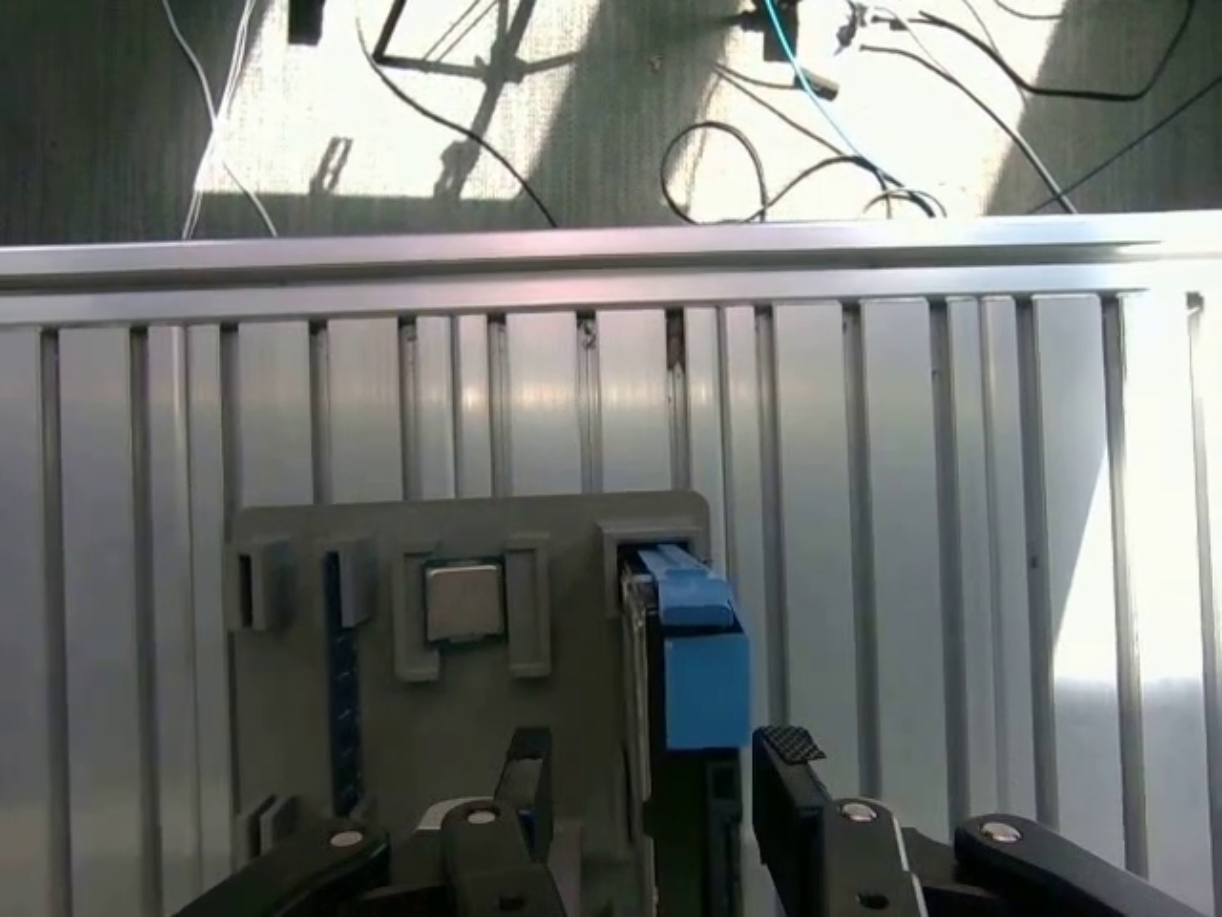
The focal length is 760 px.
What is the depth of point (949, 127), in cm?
120.4
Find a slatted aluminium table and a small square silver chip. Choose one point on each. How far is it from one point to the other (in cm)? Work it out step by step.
Slatted aluminium table: at (917, 575), depth ≈ 34.1 cm
Small square silver chip: at (461, 598), depth ≈ 31.8 cm
Difference across the image ≈ 20.1 cm
Depth difference = 34.1 − 31.8 = 2.3 cm
Distance = √(difference across the image² + depth difference²) = √(20.1² + 2.3²) = 20.2 cm
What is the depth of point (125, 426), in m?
0.335
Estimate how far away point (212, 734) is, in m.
0.333
